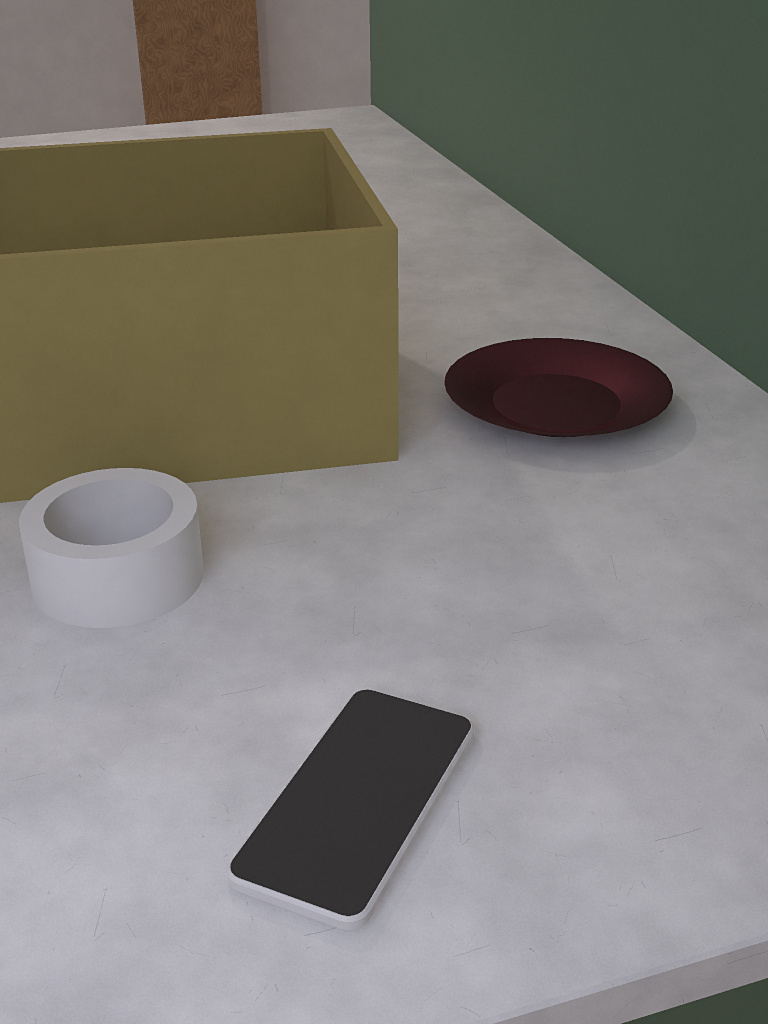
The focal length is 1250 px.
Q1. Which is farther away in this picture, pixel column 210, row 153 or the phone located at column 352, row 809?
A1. Pixel column 210, row 153

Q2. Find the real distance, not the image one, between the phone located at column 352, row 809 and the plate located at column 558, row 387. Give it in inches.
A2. 19.1 inches

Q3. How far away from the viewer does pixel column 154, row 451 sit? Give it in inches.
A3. 33.4 inches

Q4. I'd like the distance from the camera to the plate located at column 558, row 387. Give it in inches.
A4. 38.6 inches

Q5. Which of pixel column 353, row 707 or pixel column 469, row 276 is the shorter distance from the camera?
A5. Pixel column 353, row 707

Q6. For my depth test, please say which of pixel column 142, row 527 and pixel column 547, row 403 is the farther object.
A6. Pixel column 547, row 403

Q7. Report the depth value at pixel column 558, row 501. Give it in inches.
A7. 33.1 inches

